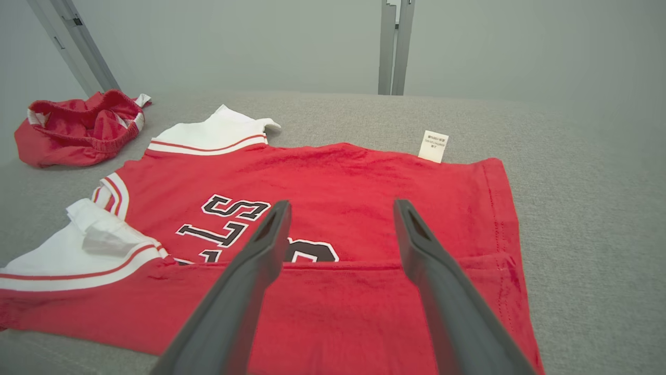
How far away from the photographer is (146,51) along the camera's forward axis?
0.829 m

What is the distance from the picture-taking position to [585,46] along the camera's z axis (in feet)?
1.850

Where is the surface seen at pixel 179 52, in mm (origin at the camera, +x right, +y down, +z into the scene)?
(-489, -431, 811)

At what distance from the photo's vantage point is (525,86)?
65.4 cm

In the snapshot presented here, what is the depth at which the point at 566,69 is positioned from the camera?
0.604 metres

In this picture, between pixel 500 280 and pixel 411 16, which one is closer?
pixel 500 280

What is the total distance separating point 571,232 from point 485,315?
237mm

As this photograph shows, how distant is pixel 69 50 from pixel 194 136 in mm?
839

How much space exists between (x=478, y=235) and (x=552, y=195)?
0.110 metres

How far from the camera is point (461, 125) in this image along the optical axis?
0.355 meters

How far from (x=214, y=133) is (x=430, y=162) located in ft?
0.941

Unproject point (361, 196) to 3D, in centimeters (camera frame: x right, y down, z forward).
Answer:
(2.9, 1.0, 25.5)

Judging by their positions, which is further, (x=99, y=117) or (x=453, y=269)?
(x=99, y=117)

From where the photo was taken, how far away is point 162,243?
0.784 ft

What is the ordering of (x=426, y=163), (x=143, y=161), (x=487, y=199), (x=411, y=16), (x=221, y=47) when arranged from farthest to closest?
(x=221, y=47)
(x=411, y=16)
(x=143, y=161)
(x=426, y=163)
(x=487, y=199)

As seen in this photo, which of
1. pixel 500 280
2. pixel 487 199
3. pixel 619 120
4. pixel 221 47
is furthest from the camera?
pixel 221 47

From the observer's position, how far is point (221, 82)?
849 mm

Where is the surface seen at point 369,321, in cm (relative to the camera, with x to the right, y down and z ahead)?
(2.6, 9.4, 17.9)

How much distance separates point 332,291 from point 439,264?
5.18 inches

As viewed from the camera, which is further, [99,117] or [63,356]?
[99,117]

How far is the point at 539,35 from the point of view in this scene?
0.577 m

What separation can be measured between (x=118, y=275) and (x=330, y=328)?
18.9cm

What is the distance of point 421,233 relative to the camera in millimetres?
90
